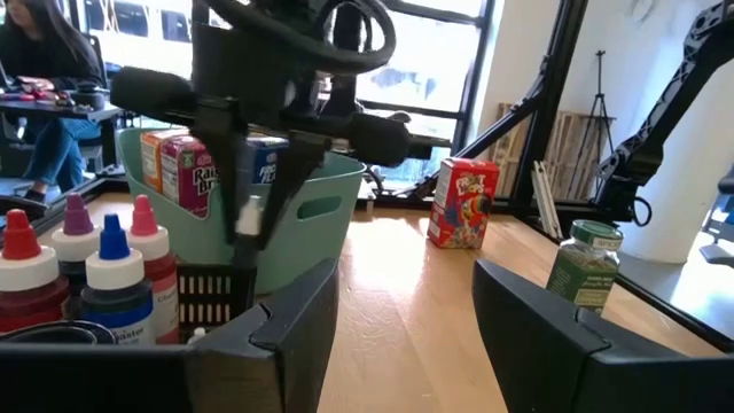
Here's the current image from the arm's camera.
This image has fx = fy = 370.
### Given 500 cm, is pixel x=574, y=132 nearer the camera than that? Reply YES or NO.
YES

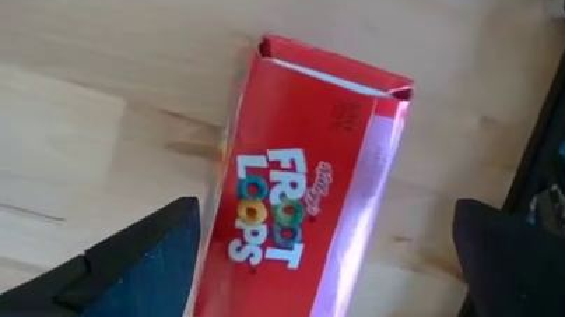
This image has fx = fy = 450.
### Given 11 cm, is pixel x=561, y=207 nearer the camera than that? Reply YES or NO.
NO

